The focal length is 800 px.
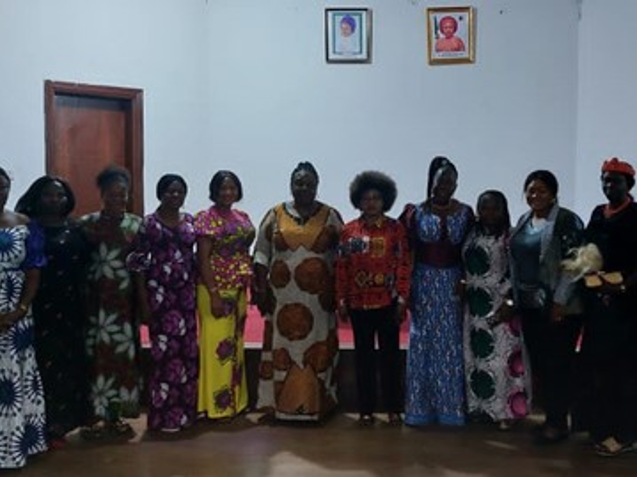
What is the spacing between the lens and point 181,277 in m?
4.07

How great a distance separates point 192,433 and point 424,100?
12.5 feet

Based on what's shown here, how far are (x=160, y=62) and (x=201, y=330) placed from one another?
3.32 meters

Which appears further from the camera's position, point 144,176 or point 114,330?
point 144,176

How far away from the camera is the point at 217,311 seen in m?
4.14

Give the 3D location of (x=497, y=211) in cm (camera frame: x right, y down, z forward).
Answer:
(88, -13, 388)

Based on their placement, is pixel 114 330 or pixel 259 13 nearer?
pixel 114 330

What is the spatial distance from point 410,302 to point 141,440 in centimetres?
151

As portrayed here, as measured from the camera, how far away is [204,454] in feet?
12.5

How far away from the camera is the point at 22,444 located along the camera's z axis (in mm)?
3627

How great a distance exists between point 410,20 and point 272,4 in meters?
1.20

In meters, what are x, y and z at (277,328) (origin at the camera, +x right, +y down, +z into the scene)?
(-0.21, 0.48, 4.22)

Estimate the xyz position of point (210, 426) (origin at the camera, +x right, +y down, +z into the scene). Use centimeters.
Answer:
(-57, 99, 425)

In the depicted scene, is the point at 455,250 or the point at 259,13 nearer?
the point at 455,250

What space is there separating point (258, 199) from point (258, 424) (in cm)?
310

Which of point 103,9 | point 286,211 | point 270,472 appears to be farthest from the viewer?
point 103,9

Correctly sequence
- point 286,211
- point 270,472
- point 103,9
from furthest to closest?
point 103,9
point 286,211
point 270,472

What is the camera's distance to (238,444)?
3.96 m

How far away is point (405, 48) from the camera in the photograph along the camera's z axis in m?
6.81

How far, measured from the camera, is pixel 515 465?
3.59 metres

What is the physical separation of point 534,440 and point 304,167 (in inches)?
70.7

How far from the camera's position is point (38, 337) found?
382cm

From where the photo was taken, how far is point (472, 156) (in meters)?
6.82
